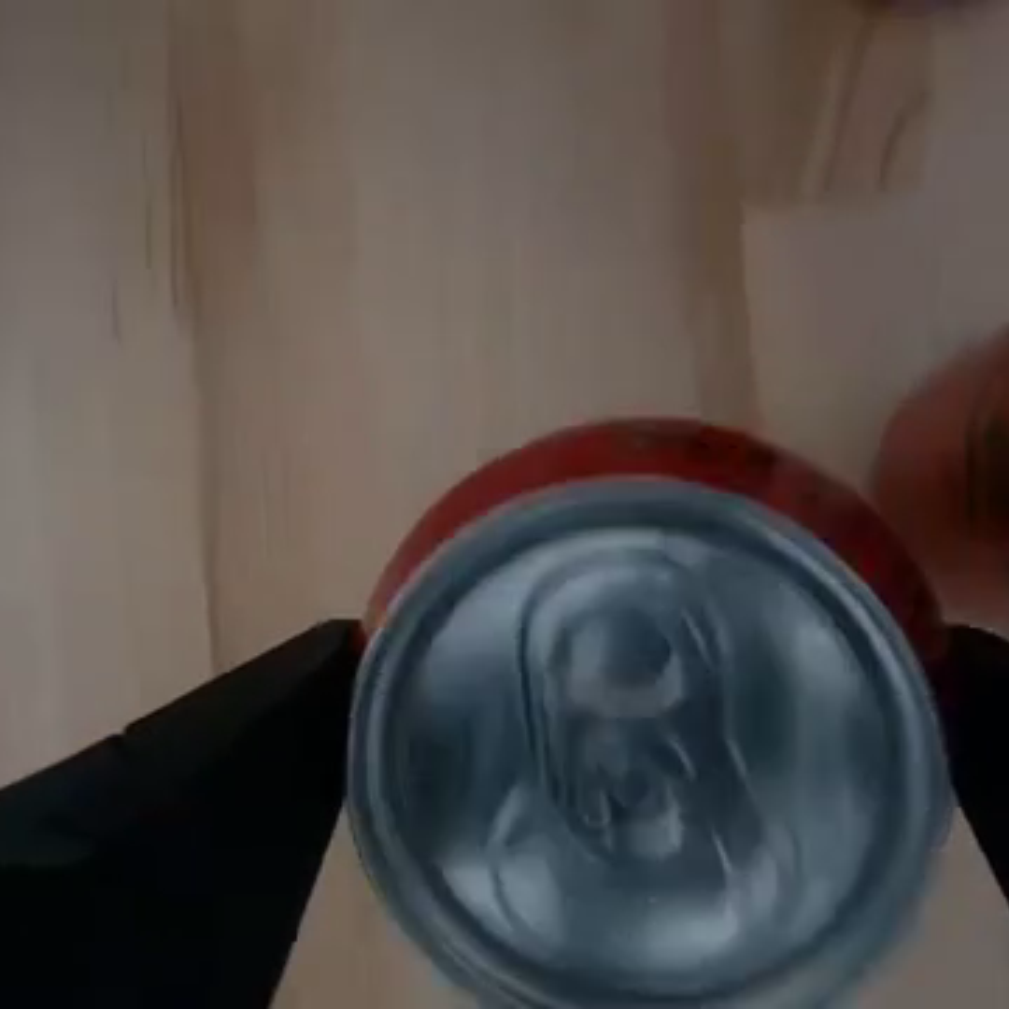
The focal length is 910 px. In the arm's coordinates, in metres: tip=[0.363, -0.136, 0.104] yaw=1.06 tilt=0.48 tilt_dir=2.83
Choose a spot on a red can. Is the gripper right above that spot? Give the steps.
Red can: pixel (646, 735)
Spot straight below the gripper: (656, 671)
Offset right in the image ≈ -0.001 m
Offset up in the image ≈ -0.005 m
Image right, in the arm's axes = (cos(yaw), sin(yaw)) = (cos(1.06), sin(1.06)) = (0.489, 0.872)
Image up, in the arm's axes = (-sin(yaw), cos(yaw)) = (-0.872, 0.489)
Move = offset right × image right + offset up × image up = -0.001 × (0.489, 0.872) + (-0.005) × (-0.872, 0.489) = (0.004, -0.003) m
New position = tip + move = (0.363, -0.136) + (0.004, -0.003) = (0.367, -0.139) m
Distance to move = √(0.004² + (-0.003)²) = 0.005 m
Lined up (within 0.02 m)? 0.005 < 0.02, so yes
